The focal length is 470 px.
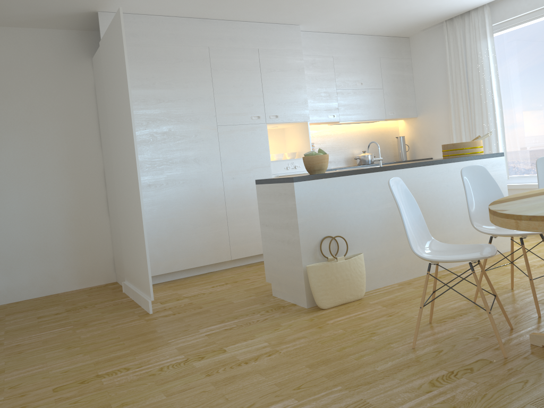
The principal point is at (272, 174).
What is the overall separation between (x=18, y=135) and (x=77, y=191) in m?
0.78

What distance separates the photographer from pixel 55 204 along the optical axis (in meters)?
4.80

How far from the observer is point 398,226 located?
12.6 feet

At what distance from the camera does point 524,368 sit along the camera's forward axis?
2.13 m

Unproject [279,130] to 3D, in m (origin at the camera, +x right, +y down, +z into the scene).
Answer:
(0.09, -0.56, 6.09)

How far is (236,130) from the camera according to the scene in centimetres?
515

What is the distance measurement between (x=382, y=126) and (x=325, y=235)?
3.87 m

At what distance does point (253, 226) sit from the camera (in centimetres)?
520

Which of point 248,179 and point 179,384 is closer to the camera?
point 179,384

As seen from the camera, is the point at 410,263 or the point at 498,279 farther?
the point at 410,263

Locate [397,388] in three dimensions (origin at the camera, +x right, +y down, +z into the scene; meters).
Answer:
(0.55, 0.94, 2.08)

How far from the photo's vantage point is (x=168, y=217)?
4741 millimetres

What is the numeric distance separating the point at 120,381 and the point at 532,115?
5104 millimetres

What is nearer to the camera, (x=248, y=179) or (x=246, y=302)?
(x=246, y=302)

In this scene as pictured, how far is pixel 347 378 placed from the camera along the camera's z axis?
2.22 meters

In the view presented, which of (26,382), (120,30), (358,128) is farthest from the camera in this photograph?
(358,128)

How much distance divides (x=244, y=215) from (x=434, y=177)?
2.07 meters

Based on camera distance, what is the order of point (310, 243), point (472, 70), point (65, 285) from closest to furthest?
point (310, 243)
point (65, 285)
point (472, 70)

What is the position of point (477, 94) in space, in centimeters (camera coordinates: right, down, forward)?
(253, -99, 579)

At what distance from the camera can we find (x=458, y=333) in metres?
2.62

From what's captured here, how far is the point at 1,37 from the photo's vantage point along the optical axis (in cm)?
463

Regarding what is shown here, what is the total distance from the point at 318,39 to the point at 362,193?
9.79 ft

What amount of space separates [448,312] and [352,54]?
13.4ft
